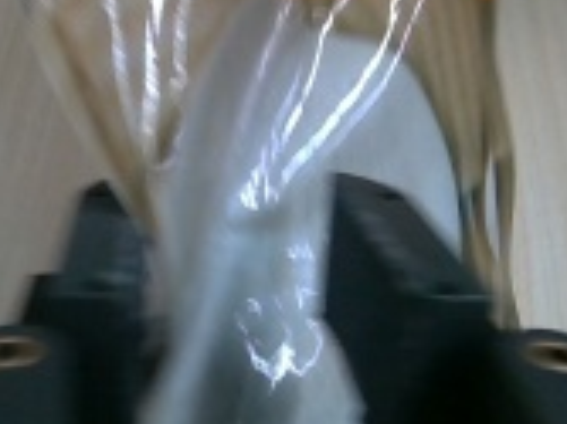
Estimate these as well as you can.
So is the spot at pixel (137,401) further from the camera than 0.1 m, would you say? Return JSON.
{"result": false}
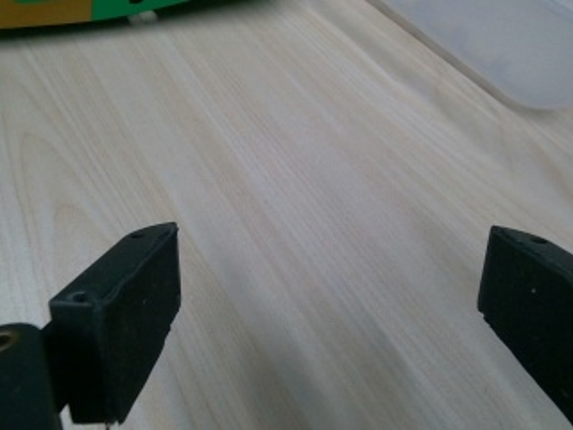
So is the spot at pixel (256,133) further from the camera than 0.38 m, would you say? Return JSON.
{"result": false}
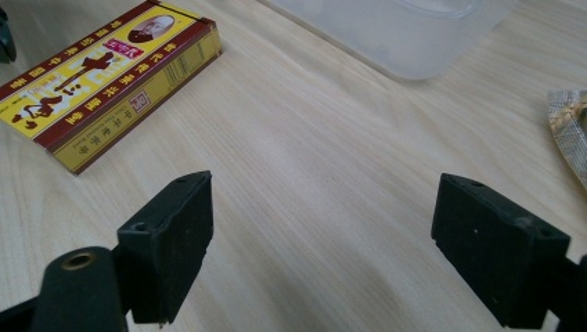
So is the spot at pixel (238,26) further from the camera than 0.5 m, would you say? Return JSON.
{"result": false}
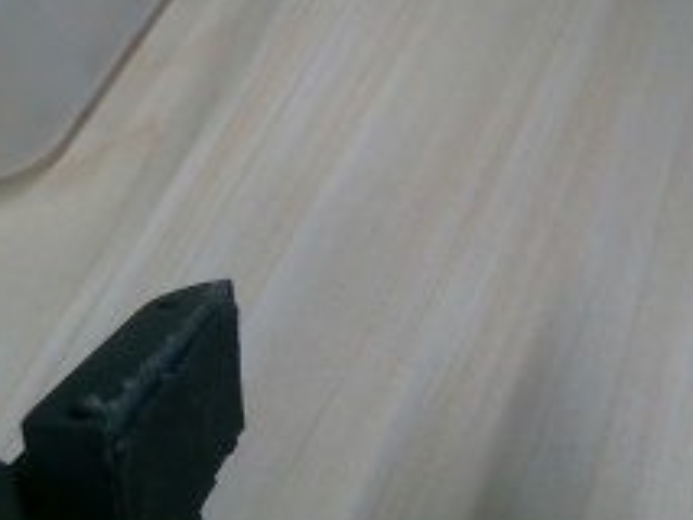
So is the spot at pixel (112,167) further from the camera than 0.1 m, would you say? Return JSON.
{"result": true}
